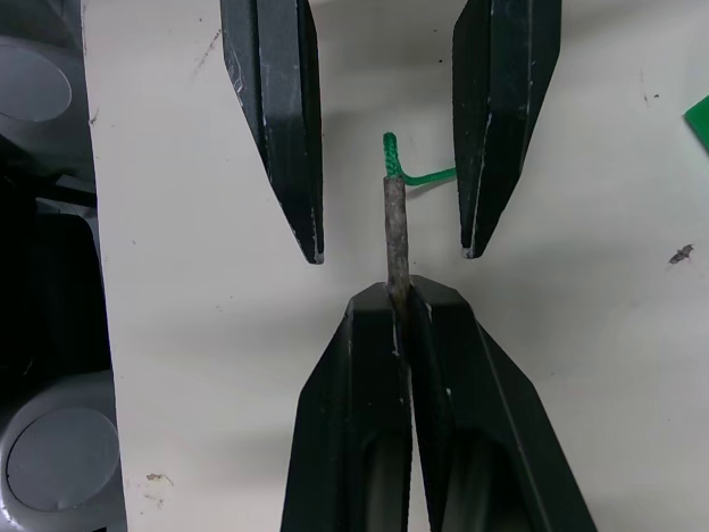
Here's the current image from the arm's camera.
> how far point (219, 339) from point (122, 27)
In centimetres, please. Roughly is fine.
about 11 cm
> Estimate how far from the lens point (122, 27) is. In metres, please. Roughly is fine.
about 0.15 m
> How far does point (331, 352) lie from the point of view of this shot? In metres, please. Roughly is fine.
about 0.08 m
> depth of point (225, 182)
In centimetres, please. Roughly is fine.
about 14 cm
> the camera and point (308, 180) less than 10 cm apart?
yes
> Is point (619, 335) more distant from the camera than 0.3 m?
no
